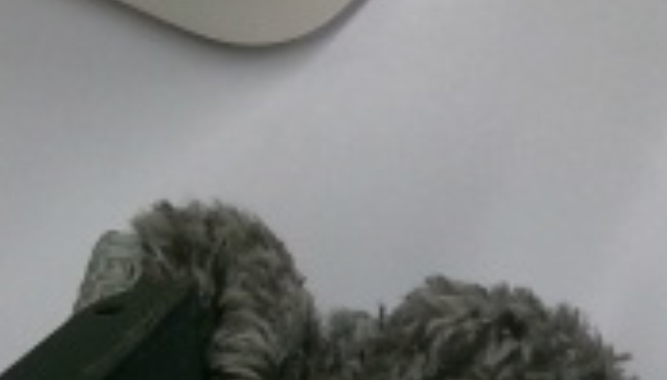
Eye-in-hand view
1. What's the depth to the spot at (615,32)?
Depth: 251 mm.
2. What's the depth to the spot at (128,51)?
Depth: 250 mm.
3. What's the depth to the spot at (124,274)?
Depth: 103 mm.
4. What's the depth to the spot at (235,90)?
Depth: 240 mm.
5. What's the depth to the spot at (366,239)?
Depth: 211 mm.
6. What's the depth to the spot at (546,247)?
Depth: 207 mm.
